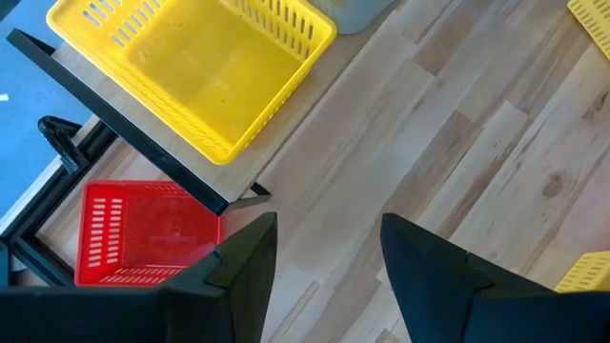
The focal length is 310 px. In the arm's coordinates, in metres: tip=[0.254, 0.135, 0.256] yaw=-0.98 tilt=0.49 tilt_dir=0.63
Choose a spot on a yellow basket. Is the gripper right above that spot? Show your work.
Yellow basket: pixel (191, 66)
Spot straight below the gripper: (321, 221)
Gap right in the image ≈ -0.106 m
Gap up in the image ≈ 0.123 m
Image right, in the arm's axes = (cos(yaw), sin(yaw)) = (cos(-0.98), sin(-0.98)) = (0.557, -0.830)
Image up, in the arm's axes = (-sin(yaw), cos(yaw)) = (0.830, 0.557)
Move = gap right × image right + gap up × image up = -0.106 × (0.557, -0.830) + 0.123 × (0.830, 0.557) = (0.043, 0.156) m
New position = tip + move = (0.254, 0.135) + (0.043, 0.156) = (0.297, 0.291) m
Distance to move = √(0.043² + 0.156²) = 0.162 m
Lined up (within 0.02 m)? 0.162 ≥ 0.02, so no
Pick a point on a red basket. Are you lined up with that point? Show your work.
Red basket: pixel (143, 233)
Spot straight below the gripper: (321, 221)
Gap right in the image ≈ -0.220 m
Gap up in the image ≈ -0.016 m
Image right, in the arm's axes = (cos(yaw), sin(yaw)) = (cos(-0.98), sin(-0.98)) = (0.557, -0.830)
Image up, in the arm's axes = (-sin(yaw), cos(yaw)) = (0.830, 0.557)
Move = gap right × image right + gap up × image up = -0.220 × (0.557, -0.830) + (-0.016) × (0.830, 0.557) = (-0.136, 0.174) m
New position = tip + move = (0.254, 0.135) + (-0.136, 0.174) = (0.118, 0.309) m
Distance to move = √((-0.136)² + 0.174²) = 0.221 m
Lined up (within 0.02 m)? 0.221 ≥ 0.02, so no
